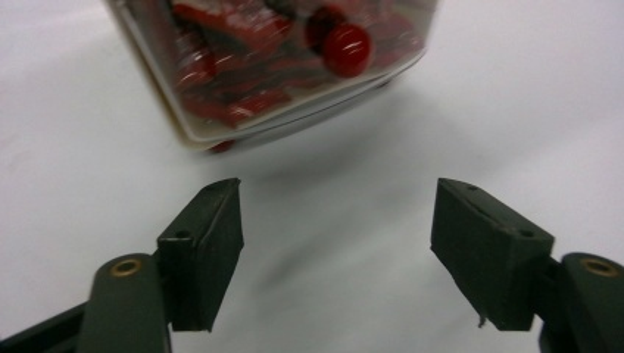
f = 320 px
I'd like to know which is nearer the camera: pixel <365, 287> or pixel <196, 246>.
a: pixel <196, 246>
b: pixel <365, 287>
-> a
Compared with pixel <233, 199>, is pixel <121, 271> farther from the camera?
a: No
b: Yes
-> a
distance from camera to pixel <395, 199>?
a: 139 mm
b: 199 mm
-> a
How far apart are pixel <395, 199> and pixel <121, 271> in real space, point to point?
a: 50 mm
b: 106 mm
c: 23 mm
d: 226 mm
-> b
So how far away from us is pixel <309, 27> in this picture?
a: 44 mm
b: 112 mm
c: 70 mm
-> b
How much distance separates the camera from pixel <362, 72>?
a: 109 mm
b: 60 mm
-> a
Give an estimate of the distance between pixel <365, 287> and pixel <309, 27>.
a: 11 mm
b: 46 mm
c: 96 mm
d: 22 mm
-> c
